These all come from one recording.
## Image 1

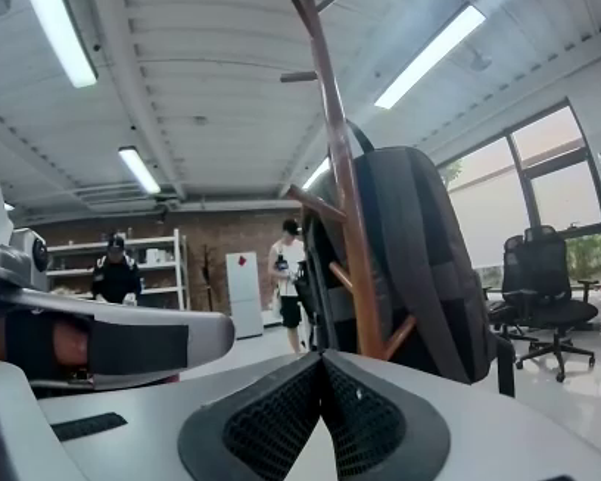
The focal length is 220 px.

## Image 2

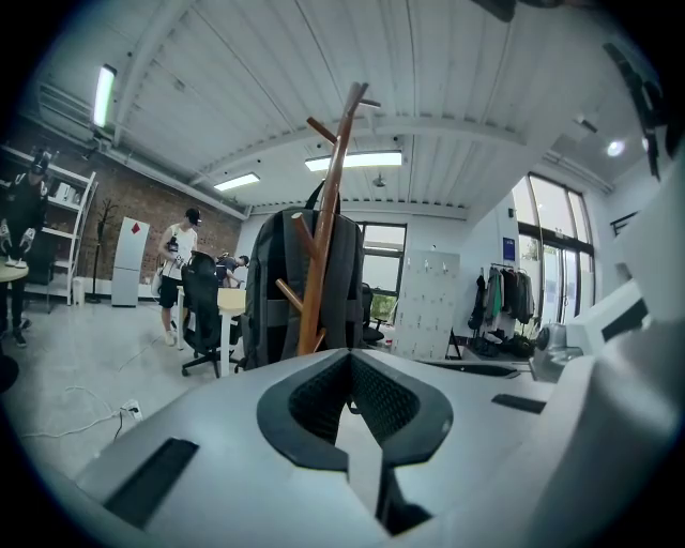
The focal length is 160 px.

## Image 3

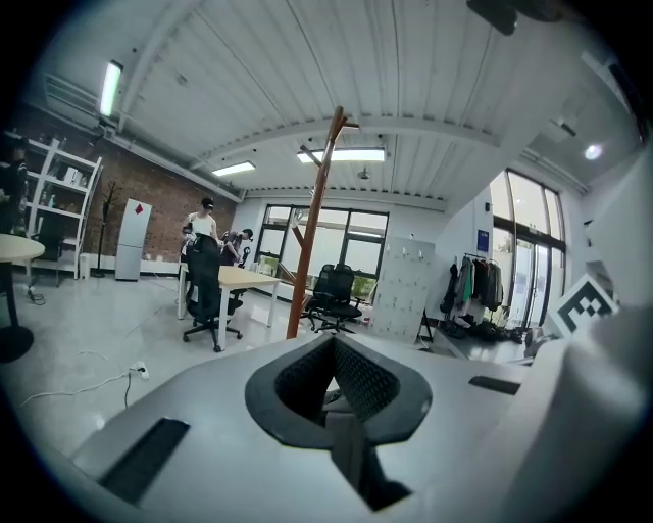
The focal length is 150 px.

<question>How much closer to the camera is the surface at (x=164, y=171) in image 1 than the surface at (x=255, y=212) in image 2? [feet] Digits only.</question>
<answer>3.9</answer>
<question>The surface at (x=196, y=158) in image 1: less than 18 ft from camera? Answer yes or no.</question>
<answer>yes</answer>
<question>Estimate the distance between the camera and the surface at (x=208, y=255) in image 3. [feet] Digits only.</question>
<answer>3.8</answer>
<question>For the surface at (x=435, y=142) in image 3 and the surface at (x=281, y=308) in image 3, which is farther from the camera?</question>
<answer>surface at (x=281, y=308) in image 3</answer>
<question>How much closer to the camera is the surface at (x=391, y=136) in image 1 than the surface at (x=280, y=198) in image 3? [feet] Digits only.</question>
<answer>3.9</answer>
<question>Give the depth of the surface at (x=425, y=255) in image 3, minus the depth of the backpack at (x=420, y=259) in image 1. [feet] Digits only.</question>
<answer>6.9</answer>
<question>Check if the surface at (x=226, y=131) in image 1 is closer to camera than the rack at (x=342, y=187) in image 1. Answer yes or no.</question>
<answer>no</answer>
